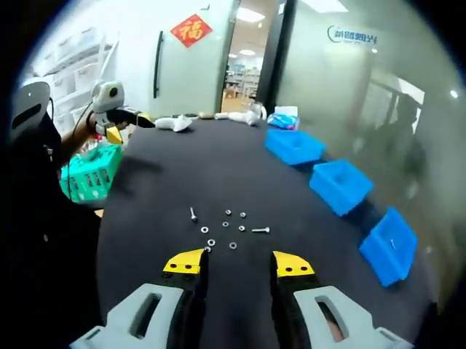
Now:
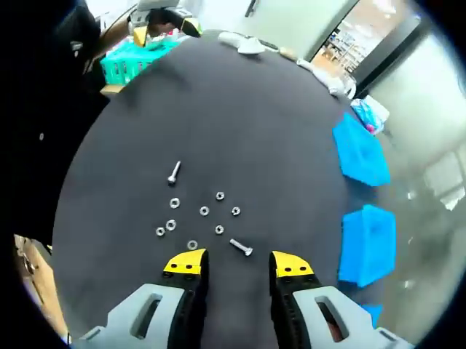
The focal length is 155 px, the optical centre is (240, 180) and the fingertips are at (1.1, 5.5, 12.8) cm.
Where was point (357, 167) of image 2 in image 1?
[296, 155]
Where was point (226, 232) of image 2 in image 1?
[247, 227]
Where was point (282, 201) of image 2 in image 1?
[265, 197]
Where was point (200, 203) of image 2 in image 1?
[220, 221]
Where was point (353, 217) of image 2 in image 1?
[314, 179]
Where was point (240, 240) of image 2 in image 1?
[258, 227]
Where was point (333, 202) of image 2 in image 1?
[296, 183]
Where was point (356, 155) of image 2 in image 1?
[291, 149]
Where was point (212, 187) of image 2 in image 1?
[221, 209]
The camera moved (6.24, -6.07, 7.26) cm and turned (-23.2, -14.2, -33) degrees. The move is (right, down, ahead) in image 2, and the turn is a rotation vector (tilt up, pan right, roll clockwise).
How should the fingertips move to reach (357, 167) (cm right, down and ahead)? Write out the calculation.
Match in image 1: (296, 155)
Lens distortion: too large to triangulate
Estimated depth ≈ 21.8 cm
Right of the camera ≈ 20.8 cm
Down from the camera ≈ -2.2 cm
From the fingertips = (right, down, depth) - fingertips = (20.8, -2.2, 21.8) - (1.1, 5.5, 12.8) = (19.7, -7.7, 9.0) cm
Between the fingers? no
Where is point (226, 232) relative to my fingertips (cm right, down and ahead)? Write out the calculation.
Match in image 1: (247, 227)
Lens distortion: small
Without the rotation = (247, 227) rotated by (23.2, 14.2, 33) degrees = (275, 173)
Parallax in y = 173 - 232 = -59 px
Pixels from centre = 173 - 180 = -7 px
Depth = (focal length · move down - pixels from centre · move ahead) / parallax = (155 · (-6.07) - (-7) · 7.26) / (-59) = (-940.85 - (-50.82)) / (-59) = -890.03 / (-59) = 15.1 cm
Right of the camera ≈ -1.4 cm
Down from the camera ≈ 5.3 cm
From the fingertips = (right, down, depth) - fingertips = (-1.4, 5.3, 15.1) - (1.1, 5.5, 12.8) = (-2.5, -0.2, 2.3) cm
Between the fingers? no
